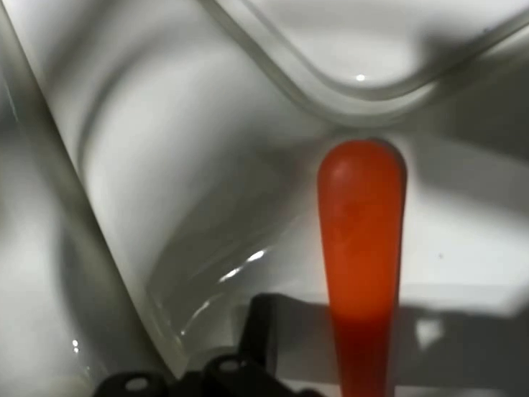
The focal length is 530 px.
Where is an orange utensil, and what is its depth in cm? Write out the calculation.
Position in the image: (360, 252)
Edges: (326, 285), (399, 288)
Size in the image = sqrt((399 - 326)^2 + (288 - 285)^2) = 73 px
Real size ≈ 2.2 cm
Distance from the camera = focal length * real size / size in the image = 530 * 2.2 / 73 = 16.0 cm
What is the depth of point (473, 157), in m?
0.151
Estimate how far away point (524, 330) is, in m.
0.167
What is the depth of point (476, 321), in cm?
16.6
